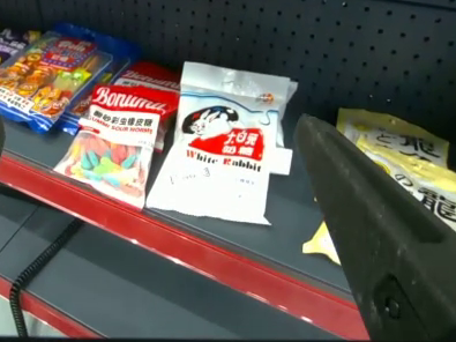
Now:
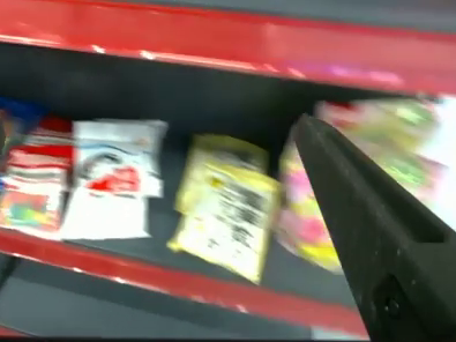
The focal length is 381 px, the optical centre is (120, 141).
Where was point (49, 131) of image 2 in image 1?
[142, 75]
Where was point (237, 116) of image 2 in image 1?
[416, 84]
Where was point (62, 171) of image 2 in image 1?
[159, 121]
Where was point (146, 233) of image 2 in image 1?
[264, 221]
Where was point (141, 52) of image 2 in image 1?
out of view
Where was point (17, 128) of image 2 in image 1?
[104, 65]
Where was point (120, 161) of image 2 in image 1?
[240, 118]
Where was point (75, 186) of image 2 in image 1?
[173, 144]
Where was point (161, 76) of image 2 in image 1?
[312, 14]
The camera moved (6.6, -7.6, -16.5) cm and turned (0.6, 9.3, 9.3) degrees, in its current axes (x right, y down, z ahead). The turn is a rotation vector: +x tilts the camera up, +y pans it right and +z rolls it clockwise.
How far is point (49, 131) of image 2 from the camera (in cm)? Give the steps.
Match in image 1: (142, 75)
Lens distortion: small
Without the rotation = (142, 75) rotated by (-0.6, -9.3, -9.3) degrees = (70, 81)
Disparity in y = 81 - 131 = -50 px
Pixels from centre = 81 - 141 = -60 px
Depth = (focal length * move down - pixels from centre * move ahead) / disparity = (381 * (-7.6) - (-60) * (-16.5)) / (-50) = (-2895.6 - 990) / (-50) = -3885.6 / (-50) = 77.7 cm
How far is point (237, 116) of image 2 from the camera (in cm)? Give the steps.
Match in image 1: (416, 84)
Lens distortion: small
Without the rotation = (416, 84) rotated by (-0.6, -9.3, -9.3) degrees = (316, 56)
Disparity in x = 316 - 237 = 79 px
Pixels from centre = 316 - 120 = 196 px
Depth = (focal length * move right - pixels from centre * move ahead) / disparity = (381 * 6.6 - 196 * (-16.5)) / 79 = (2514.6 - (-3234)) / 79 = 5748.6 / 79 = 72.8 cm
